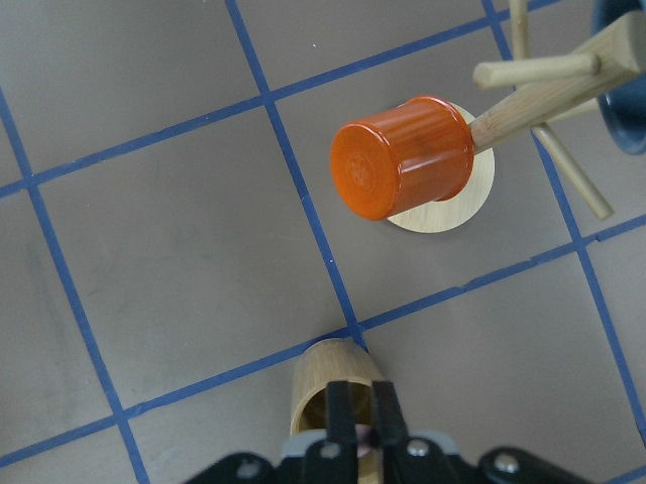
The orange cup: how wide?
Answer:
0.063 meters
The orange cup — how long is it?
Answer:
0.096 meters
